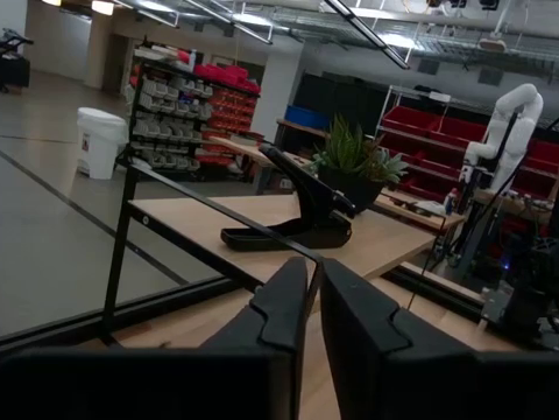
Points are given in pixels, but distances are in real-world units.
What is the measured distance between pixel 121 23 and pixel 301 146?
2.498 metres

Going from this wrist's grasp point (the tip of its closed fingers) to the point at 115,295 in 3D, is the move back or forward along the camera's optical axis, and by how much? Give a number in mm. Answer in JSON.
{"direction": "forward", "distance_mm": 270}

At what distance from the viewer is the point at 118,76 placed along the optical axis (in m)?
4.479

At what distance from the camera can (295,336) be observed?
2.49 inches

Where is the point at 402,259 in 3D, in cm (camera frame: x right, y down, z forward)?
(14.2, 5.7, 43.2)

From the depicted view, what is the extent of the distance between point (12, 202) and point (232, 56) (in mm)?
2997

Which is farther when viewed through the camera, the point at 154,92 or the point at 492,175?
the point at 154,92

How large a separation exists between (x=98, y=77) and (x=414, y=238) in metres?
4.837

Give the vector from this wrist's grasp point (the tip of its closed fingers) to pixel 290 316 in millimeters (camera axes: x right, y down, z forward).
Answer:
(-10, -1, -40)

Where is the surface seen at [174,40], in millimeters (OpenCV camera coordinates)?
(-1223, -1969, 4396)

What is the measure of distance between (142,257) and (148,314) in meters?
1.622

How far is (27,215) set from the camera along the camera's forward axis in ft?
7.308

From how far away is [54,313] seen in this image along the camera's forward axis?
1.498 metres

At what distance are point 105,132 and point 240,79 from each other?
1.706m

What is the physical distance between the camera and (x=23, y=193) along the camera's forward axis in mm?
2522

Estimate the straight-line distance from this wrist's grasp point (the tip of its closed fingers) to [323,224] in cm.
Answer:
25.6

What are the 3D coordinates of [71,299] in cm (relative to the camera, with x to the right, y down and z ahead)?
(-89.1, 38.3, 161.4)

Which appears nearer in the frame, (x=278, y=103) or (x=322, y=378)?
(x=322, y=378)

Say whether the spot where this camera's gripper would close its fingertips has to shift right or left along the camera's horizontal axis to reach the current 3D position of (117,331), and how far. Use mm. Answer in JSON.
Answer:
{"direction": "left", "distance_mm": 182}

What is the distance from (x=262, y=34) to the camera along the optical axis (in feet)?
14.592

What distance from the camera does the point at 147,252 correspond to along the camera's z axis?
2025mm

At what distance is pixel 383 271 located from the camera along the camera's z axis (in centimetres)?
38.0

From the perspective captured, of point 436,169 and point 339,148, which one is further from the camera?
point 436,169

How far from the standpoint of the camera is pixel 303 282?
0.085 metres

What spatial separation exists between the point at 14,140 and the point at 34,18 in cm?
177.5

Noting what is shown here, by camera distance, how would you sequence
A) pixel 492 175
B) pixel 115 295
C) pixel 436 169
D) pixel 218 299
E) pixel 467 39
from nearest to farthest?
pixel 115 295, pixel 218 299, pixel 492 175, pixel 436 169, pixel 467 39

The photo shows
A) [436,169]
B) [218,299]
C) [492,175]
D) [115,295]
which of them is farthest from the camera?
[436,169]
